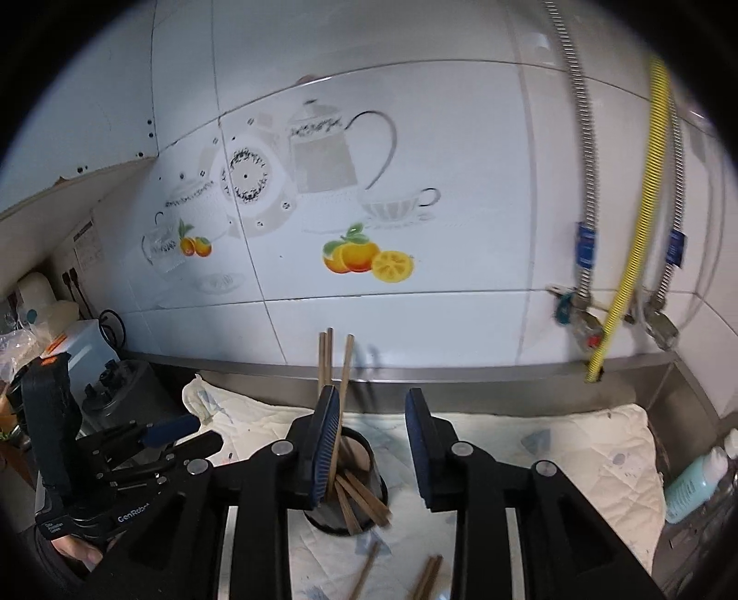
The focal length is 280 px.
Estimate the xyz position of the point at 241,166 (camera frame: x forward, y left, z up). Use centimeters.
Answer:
(26.9, 14.9, 17.6)

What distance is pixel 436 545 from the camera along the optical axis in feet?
0.82

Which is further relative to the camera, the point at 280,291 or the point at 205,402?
the point at 205,402

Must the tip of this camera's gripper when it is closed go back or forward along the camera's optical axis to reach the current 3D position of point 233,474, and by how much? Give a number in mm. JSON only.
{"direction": "back", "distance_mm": 61}

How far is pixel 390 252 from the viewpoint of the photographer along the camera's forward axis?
0.974ft

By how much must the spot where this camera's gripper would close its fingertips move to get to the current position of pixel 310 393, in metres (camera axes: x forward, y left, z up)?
(0.269, 0.088, -0.072)

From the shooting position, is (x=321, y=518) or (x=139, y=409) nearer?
(x=321, y=518)

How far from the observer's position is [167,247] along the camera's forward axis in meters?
0.34

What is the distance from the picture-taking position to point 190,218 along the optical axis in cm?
31.3

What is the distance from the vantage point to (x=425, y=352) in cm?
35.7

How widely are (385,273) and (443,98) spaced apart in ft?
0.65

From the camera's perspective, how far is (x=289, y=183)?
0.27m

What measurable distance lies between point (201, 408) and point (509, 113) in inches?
24.84

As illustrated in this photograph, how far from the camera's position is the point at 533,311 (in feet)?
0.97

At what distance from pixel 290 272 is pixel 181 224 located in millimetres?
189

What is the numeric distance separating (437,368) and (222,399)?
375 millimetres

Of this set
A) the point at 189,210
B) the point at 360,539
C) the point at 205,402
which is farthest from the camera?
the point at 205,402

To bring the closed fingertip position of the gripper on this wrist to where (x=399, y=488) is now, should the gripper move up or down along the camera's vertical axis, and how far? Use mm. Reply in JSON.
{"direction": "down", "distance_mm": 189}

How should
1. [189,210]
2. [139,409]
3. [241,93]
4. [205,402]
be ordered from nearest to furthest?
[241,93], [189,210], [139,409], [205,402]

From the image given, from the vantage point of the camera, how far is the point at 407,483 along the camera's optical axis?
332 millimetres

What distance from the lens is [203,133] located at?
0.25 m

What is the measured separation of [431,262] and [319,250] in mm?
124

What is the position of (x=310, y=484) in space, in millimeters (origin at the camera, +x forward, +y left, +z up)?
(69, 17, -47)

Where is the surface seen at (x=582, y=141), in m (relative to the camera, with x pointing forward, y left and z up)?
(0.184, -0.217, 0.181)

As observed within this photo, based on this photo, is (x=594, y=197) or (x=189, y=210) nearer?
(x=594, y=197)

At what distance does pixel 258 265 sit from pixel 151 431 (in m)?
0.23

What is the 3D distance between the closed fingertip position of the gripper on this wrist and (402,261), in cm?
19.9
